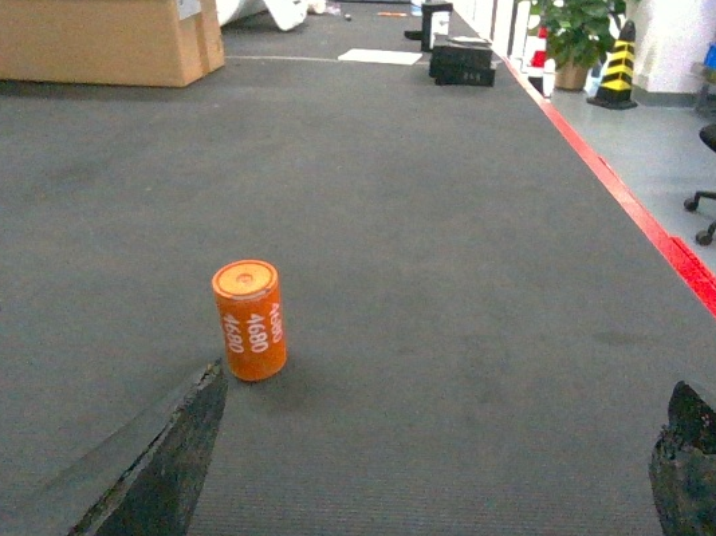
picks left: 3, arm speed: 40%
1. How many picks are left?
3 picks
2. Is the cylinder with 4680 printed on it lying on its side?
No, it's standing upright.
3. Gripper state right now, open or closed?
Open
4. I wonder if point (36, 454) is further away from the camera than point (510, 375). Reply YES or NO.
NO.
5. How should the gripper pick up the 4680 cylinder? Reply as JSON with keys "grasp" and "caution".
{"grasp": "close the fingers around the sides of the cylinder", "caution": "approach slowly so it doesn't tip over, and don't squeeze hard"}
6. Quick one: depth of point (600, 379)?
Approx. 41.3cm.
